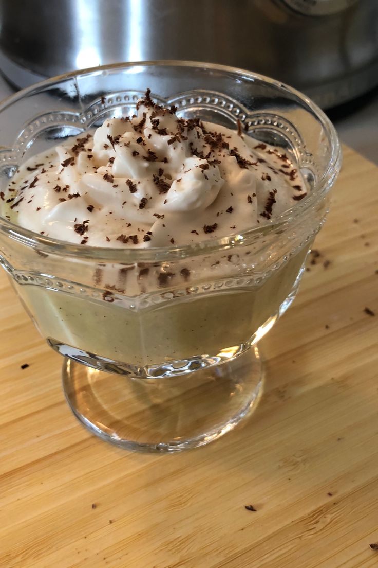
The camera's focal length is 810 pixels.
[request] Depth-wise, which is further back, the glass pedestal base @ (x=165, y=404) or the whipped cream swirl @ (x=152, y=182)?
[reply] the glass pedestal base
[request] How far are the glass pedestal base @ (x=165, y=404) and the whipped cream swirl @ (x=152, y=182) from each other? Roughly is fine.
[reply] 3 inches
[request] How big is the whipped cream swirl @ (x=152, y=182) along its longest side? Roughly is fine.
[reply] 3 inches
